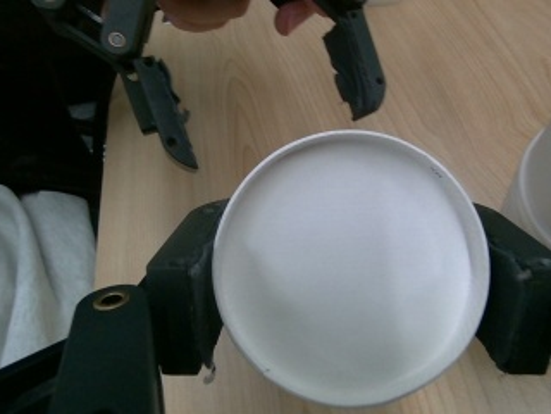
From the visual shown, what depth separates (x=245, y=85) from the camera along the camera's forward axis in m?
0.332

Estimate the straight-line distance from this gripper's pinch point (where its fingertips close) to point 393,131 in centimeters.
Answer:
17.1

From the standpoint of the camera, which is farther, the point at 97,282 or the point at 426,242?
the point at 97,282

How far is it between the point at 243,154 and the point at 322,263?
0.727 ft

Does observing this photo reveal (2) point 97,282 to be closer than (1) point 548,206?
No

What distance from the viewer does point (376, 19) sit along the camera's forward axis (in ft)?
1.073

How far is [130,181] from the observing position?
0.313 m

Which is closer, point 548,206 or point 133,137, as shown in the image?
point 548,206

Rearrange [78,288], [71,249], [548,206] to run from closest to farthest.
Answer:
[548,206] < [78,288] < [71,249]

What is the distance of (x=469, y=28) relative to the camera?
288mm

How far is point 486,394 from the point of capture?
0.540 feet

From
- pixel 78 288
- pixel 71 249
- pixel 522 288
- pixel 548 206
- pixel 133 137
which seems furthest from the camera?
pixel 133 137

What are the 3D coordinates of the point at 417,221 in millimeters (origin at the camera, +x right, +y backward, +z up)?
(30, -75, -3)

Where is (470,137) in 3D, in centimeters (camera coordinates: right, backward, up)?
(13.0, -23.7, 4.6)

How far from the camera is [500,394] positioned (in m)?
0.163

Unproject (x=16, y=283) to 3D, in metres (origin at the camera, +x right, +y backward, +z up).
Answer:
(-0.171, -0.264, -0.051)

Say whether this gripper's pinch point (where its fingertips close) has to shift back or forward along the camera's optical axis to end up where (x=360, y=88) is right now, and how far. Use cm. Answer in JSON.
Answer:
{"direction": "forward", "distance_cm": 3.9}

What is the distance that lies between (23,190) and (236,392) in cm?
27.2

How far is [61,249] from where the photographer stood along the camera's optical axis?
299 millimetres

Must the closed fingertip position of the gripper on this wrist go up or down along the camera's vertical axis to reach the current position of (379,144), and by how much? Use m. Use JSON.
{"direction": "up", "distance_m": 0.019}

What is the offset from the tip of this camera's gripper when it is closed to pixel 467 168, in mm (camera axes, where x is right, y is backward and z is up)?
(102, -115, 31)

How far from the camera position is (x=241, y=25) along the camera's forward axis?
383mm

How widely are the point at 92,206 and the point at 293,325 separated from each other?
1.111 ft

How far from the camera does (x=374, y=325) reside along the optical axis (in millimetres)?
74

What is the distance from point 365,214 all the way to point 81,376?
56 millimetres

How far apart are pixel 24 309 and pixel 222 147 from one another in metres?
0.167

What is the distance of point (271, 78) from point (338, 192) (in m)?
0.272
